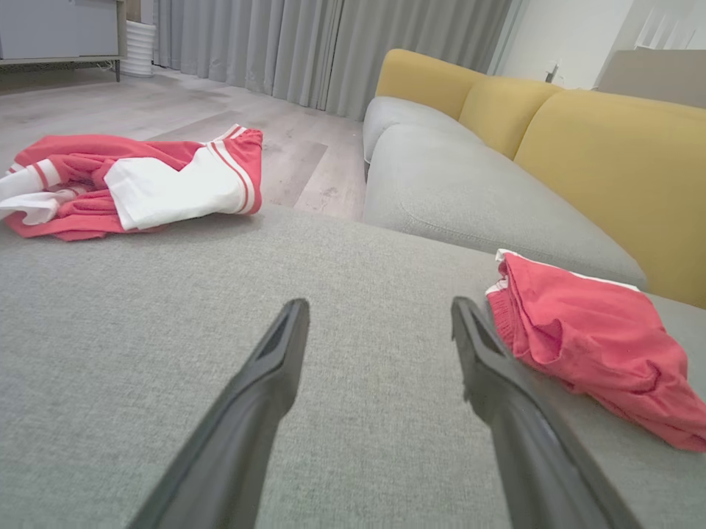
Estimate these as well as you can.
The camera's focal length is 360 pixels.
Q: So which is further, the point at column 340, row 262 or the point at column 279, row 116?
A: The point at column 279, row 116.
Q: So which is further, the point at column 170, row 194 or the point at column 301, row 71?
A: The point at column 301, row 71.
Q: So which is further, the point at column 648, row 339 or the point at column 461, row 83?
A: The point at column 461, row 83.
